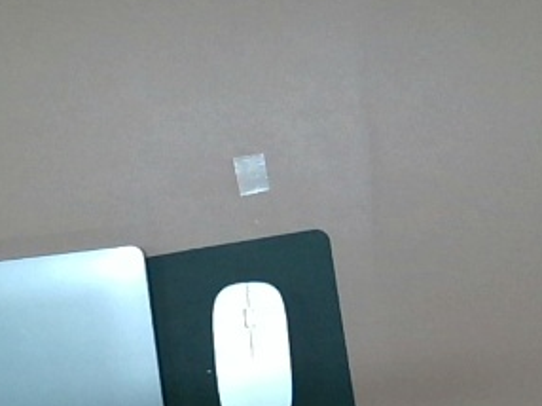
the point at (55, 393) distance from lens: 55.6 cm.
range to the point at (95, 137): 58.3 cm.
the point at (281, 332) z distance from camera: 57.4 cm.
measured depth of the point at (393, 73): 59.1 cm.
